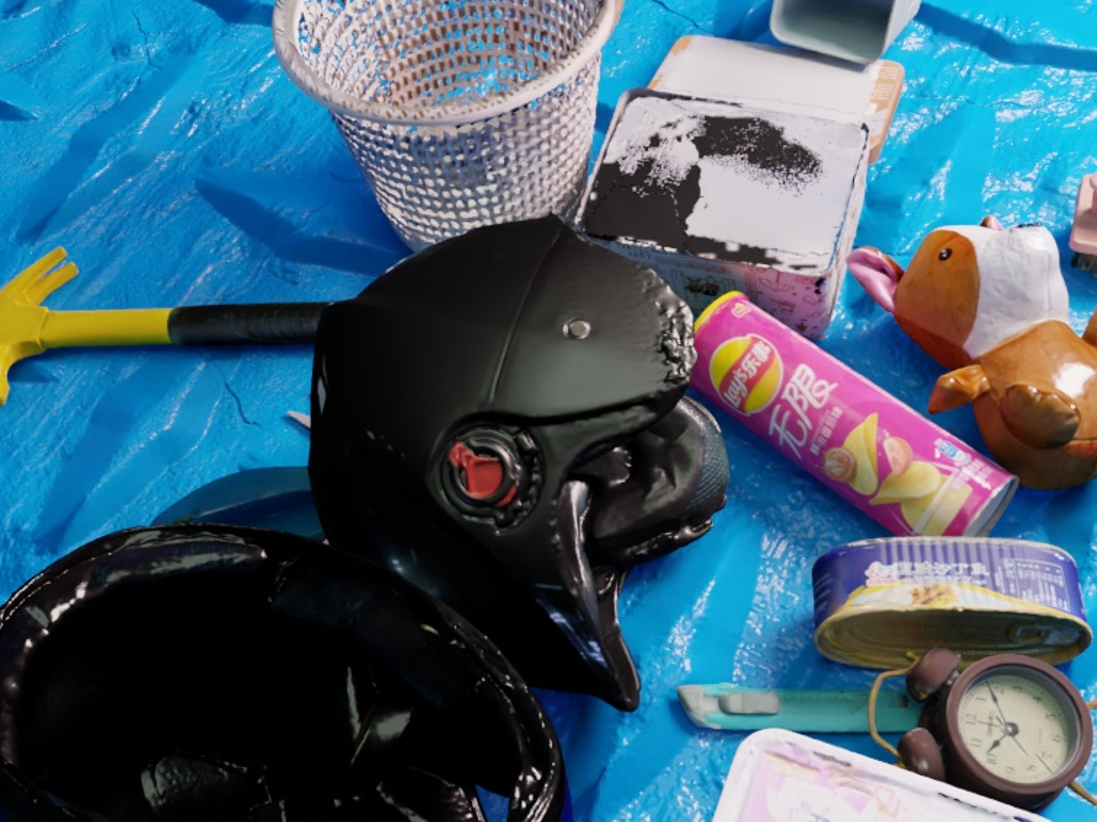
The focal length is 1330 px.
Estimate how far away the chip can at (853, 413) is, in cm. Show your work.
Edge pixels: (695, 329), (993, 527)
Physical size parallel to the image plane ≈ 21.9 cm
Apparent size = √((993 - 695)² + (527 - 329)²) = 358 px
Depth = focal length · physical size / apparent size = 1330 · 21.9 / 358 = 81.4 cm
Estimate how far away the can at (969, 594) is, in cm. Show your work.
Edge pixels: (813, 606), (1081, 598)
Physical size parallel to the image plane ≈ 15.0 cm
Apparent size = √((1081 - 813)² + (606 - 598)²) = 268 px
Depth = focal length · physical size / apparent size = 1330 · 15.0 / 268 = 74.4 cm
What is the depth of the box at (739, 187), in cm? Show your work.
Edge pixels: (776, 46), (695, 308)
Physical size parallel to the image plane ≈ 19.4 cm
Apparent size = √((776 - 695)² + (308 - 46)²) = 274 px
Depth = focal length · physical size / apparent size = 1330 · 19.4 / 274 = 94.2 cm
